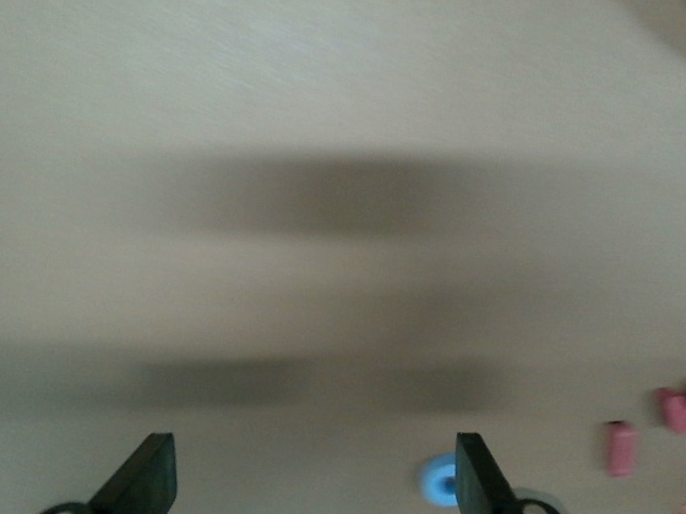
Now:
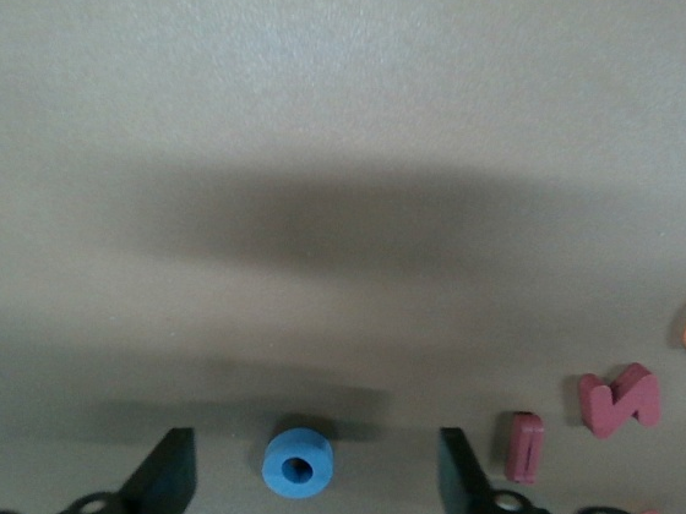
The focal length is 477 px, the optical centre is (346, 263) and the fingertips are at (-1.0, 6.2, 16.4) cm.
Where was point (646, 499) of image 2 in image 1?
out of view
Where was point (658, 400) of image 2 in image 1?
out of view
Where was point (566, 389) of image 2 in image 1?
[647, 399]
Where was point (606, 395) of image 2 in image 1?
[680, 402]
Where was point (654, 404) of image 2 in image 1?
out of view
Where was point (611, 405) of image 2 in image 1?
[685, 409]
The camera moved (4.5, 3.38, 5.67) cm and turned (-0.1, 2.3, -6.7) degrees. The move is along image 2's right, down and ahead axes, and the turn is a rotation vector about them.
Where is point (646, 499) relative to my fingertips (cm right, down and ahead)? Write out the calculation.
In image 1: out of view, so can't triangulate
Estimated depth ≈ 18.8 cm
Right of the camera ≈ 12.0 cm
Down from the camera ≈ 9.5 cm
From the fingertips = (right, down, depth) - fingertips = (12.0, 9.5, 18.8) - (-1.0, 6.2, 16.4) = (13.0, 3.3, 2.4) cm
Would the fingertips close on that exact spot? no
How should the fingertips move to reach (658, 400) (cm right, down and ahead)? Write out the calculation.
In image 1: out of view, so can't triangulate
Estimated depth ≈ 16.7 cm
Right of the camera ≈ 11.1 cm
Down from the camera ≈ 4.9 cm
From the fingertips = (right, down, depth) - fingertips = (11.1, 4.9, 16.7) - (-1.0, 6.2, 16.4) = (12.1, -1.3, 0.3) cm
Would the fingertips close on that exact spot? no
